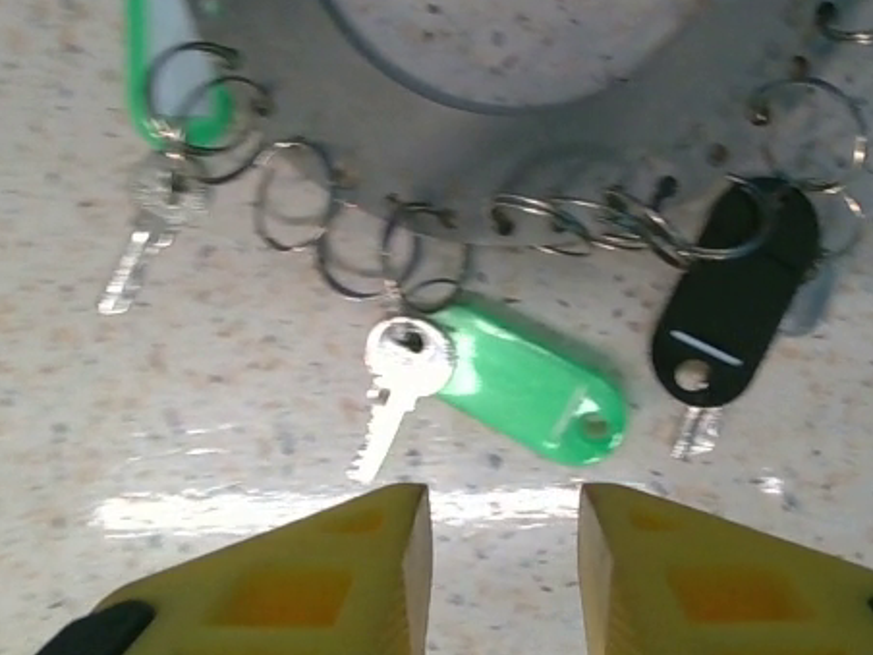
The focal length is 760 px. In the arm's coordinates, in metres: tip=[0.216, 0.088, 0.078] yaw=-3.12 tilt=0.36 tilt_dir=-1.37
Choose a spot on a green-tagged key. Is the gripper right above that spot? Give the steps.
Green-tagged key: at (537, 377)
Spot straight below the gripper: (523, 374)
Gap right in the image ~ 0.003 m
Gap up in the image ~ -0.001 m
Image right, in the arm's axes = (cos(yaw), sin(yaw)) = (cos(-3.12), sin(-3.12)) = (-1.000, -0.022)
Image up, in the arm's axes = (-sin(yaw), cos(yaw)) = (0.022, -1.000)
Move = gap right * image right + gap up * image up = 0.003 * (-1.000, -0.022) + (-0.001) * (0.022, -1.000) = (-0.003, 0.001) m
Target = tip + move = (0.216, 0.088) + (-0.003, 0.001) = (0.213, 0.089) m
Distance to move = sqrt((-0.003)**2 + 0.001**2) = 0.003 m
Lined up (within 0.02 m)? 0.003 < 0.02, so yes
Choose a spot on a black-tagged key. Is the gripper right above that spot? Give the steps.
Black-tagged key: at (734, 302)
Spot straight below the gripper: (523, 374)
Gap right in the image ~ 0.042 m
Gap up in the image ~ 0.016 m
Image right, in the arm's axes = (cos(yaw), sin(yaw)) = (cos(-3.12), sin(-3.12)) = (-1.000, -0.022)
Image up, in the arm's axes = (-sin(yaw), cos(yaw)) = (0.022, -1.000)
Move = gap right * image right + gap up * image up = 0.042 * (-1.000, -0.022) + 0.016 * (0.022, -1.000) = (-0.042, -0.017) m
Target = tip + move = (0.216, 0.088) + (-0.042, -0.017) = (0.174, 0.071) m
Distance to move = sqrt((-0.042)**2 + (-0.017)**2) = 0.045 m
Lined up (within 0.02 m)? 0.045 >= 0.02, so no
